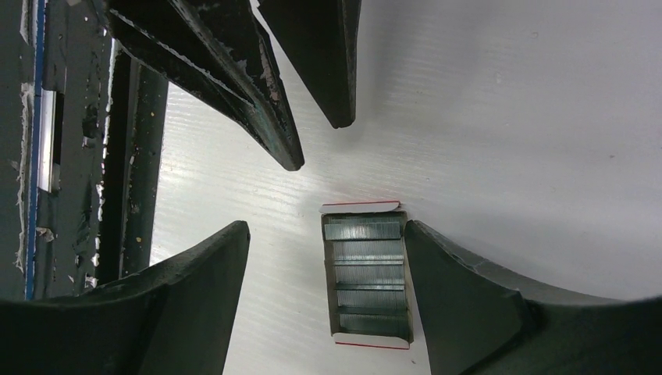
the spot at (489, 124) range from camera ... 6 inches
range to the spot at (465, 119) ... 6 inches
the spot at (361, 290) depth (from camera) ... 7 inches
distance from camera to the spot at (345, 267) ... 7 inches
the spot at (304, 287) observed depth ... 7 inches
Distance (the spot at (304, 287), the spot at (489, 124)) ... 5 inches
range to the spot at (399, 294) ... 7 inches
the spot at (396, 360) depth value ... 7 inches
